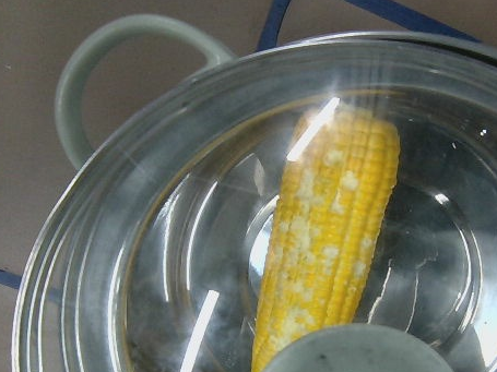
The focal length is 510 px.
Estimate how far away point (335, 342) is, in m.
0.16
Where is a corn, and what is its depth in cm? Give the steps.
Pixel: (338, 181)
Edges: (271, 233), (372, 257)
Size in pixels = √((372 − 271)² + (257 − 233)²) = 104 px
Real size ≈ 4.8 cm
Depth = focal length × real size / size in pixels = 510 × 4.8 / 104 = 23.5 cm
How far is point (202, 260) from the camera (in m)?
0.27
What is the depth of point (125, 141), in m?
0.18
